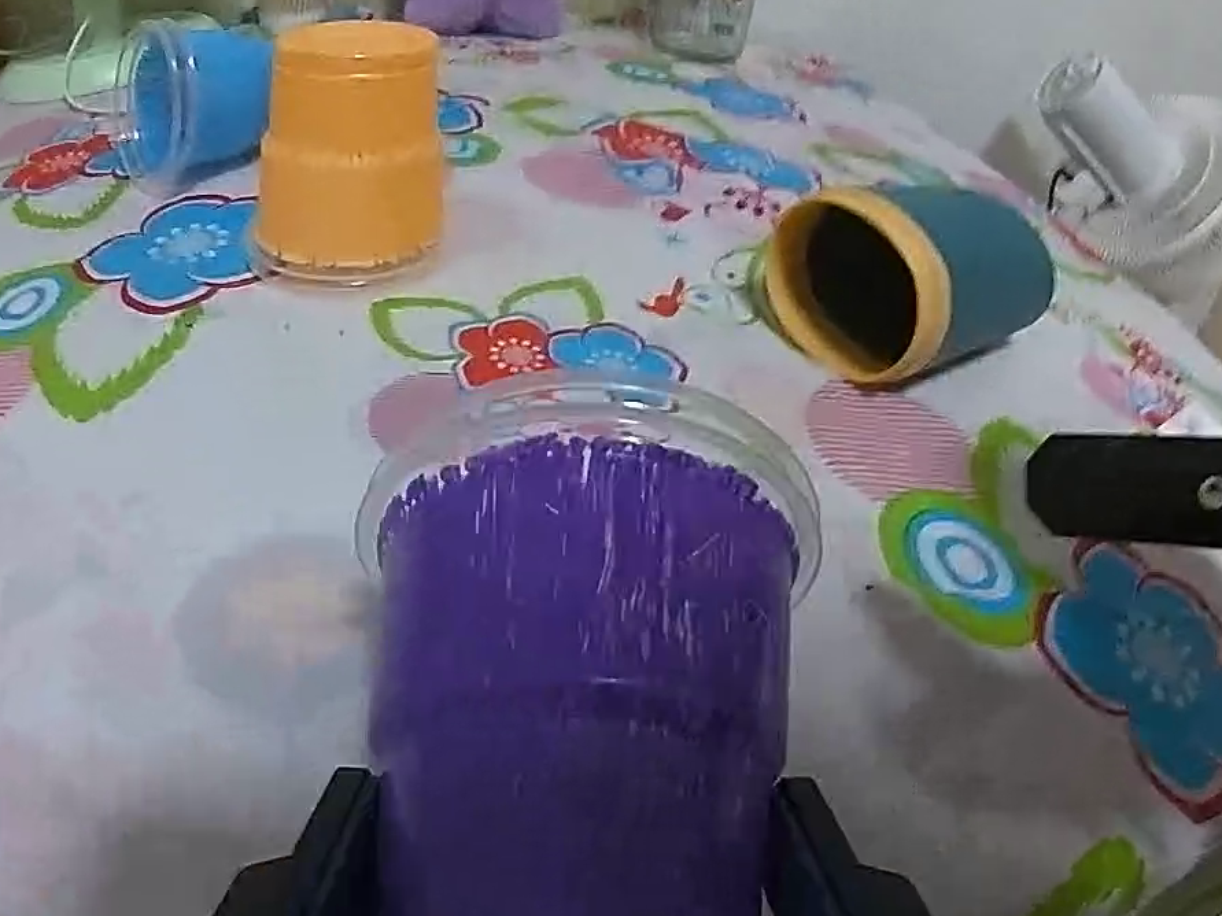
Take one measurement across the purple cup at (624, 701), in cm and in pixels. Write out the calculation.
Physical span ~ 5.7 cm
Endpoints: (375, 683), (786, 714)
Apparent span = sqrt((786 - 375)**2 + (714 - 683)**2) = 412 px
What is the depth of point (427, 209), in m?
0.26
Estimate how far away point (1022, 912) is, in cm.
14.2
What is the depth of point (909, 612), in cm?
19.3
